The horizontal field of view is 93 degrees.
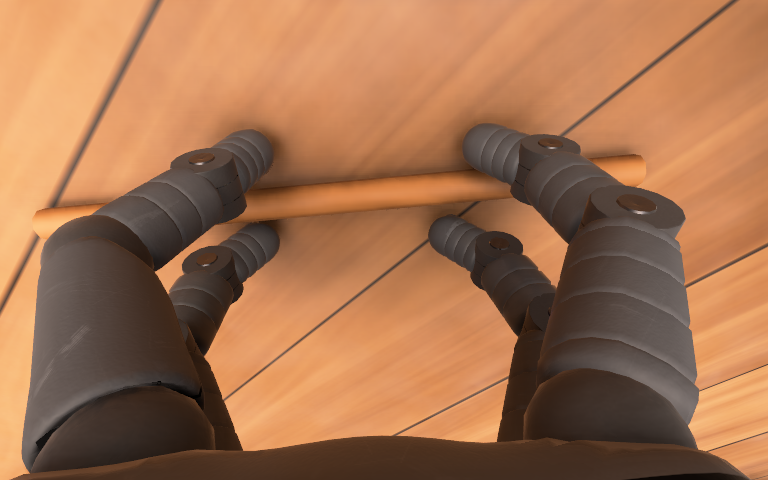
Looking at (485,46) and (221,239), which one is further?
(221,239)

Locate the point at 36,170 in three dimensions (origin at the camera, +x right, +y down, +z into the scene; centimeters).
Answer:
(-12.4, -2.5, 13.0)

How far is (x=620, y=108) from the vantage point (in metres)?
0.126

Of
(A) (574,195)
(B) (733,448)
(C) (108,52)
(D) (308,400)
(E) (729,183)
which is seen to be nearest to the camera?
(A) (574,195)

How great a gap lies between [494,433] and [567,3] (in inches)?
10.91

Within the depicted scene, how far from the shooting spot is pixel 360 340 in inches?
7.83

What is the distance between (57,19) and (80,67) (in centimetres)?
1.2

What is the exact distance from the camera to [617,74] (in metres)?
0.119

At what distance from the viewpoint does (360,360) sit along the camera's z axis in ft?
0.690

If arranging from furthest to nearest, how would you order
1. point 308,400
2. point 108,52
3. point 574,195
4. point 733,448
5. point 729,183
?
point 733,448
point 308,400
point 729,183
point 108,52
point 574,195

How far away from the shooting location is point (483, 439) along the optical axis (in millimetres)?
283

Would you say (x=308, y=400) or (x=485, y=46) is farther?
(x=308, y=400)

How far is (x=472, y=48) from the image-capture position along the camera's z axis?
0.367 ft

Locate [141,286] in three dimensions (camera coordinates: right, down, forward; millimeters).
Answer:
(-41, 8, 62)

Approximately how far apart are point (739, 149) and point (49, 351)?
0.677 ft

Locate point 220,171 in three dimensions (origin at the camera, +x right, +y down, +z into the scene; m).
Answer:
(-0.043, -0.018, 0.095)

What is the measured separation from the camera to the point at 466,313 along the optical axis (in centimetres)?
18.9

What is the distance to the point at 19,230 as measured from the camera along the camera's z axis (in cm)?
14.5

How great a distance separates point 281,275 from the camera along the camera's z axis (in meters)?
0.166

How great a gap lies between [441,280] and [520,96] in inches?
3.41

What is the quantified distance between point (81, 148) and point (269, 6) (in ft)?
0.272

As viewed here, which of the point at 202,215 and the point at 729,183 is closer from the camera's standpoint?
the point at 202,215

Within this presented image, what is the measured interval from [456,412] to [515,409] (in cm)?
19.0
